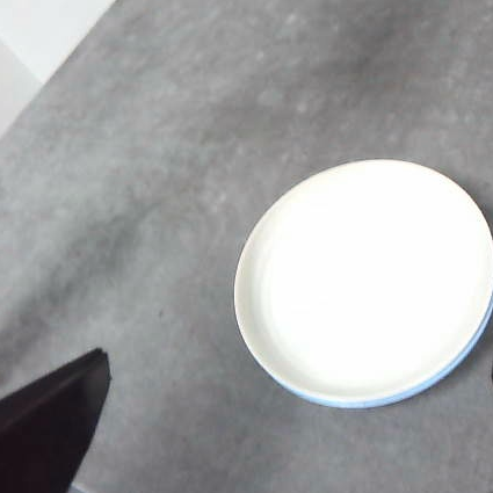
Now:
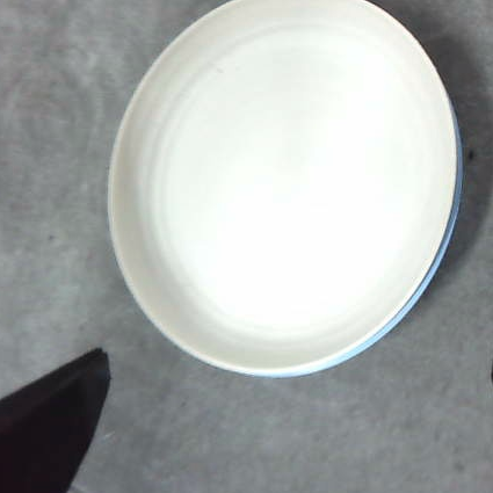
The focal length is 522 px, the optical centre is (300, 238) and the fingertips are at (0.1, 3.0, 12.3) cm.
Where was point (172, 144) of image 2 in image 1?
[281, 250]
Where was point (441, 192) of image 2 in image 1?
[482, 291]
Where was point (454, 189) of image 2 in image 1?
[492, 286]
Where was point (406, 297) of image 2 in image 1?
[451, 358]
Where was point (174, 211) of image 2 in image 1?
[275, 295]
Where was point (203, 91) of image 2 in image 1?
[312, 216]
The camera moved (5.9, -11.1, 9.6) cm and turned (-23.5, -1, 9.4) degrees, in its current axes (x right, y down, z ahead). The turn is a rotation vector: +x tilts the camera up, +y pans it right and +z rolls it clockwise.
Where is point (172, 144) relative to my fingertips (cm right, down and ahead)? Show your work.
Match in image 1: (281, 250)
Lens distortion: small
With the camera's turn undone = (281, 250) rotated by (23.5, 1, -9.4) degrees = (273, 29)
Disparity in y = 29 − 144 = -115 px
Pixels from centre = 29 − 238 = -209 px
Depth = (focal length × move down − pixels from centre × move ahead) / disparity = (522 × (-11.1) − (-209) × 9.6) / (-115) = (-5794.2 − (-2006.4)) / (-115) = -3787.8 / (-115) = 32.9 cm
Right of the camera = (x − centre x) × depth / focal length = (172 − 300) × 32.9 / 522 = -8.1 cm
Down from the camera = (y − centre y) × depth / focal length = (144 − 238) × 32.9 / 522 = -5.9 cm
Offset = (right, down, depth) − fingertips = (-8.1, -5.9, 32.9) − (0.1, 3.0, 12.3) = (-8.2, -8.9, 20.6) cm
Between the fingers? no
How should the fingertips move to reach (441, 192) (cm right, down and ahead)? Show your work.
Match in image 1: (482, 291)
Lens distortion: small
With the camera's turn undone = (482, 291) rotated by (23.5, 1, -9.4) degrees = (491, 38)
Disparity in y = 38 − 192 = -154 px
Pixels from centre = 38 − 238 = -200 px
Depth = (focal length × move down − pixels from centre × move ahead) / disparity = (522 × (-11.1) − (-200) × 9.6) / (-154) = (-5794.2 − (-1920)) / (-154) = -3874.2 / (-154) = 25.2 cm
Right of the camera = (x − centre x) × depth / focal length = (441 − 300) × 25.2 / 522 = 6.8 cm
Down from the camera = (y − centre y) × depth / focal length = (192 − 238) × 25.2 / 522 = -2.2 cm
Offset = (right, down, depth) − fingertips = (6.8, -2.2, 25.2) − (0.1, 3.0, 12.3) = (6.7, -5.2, 12.9) cm
Between the fingers? no
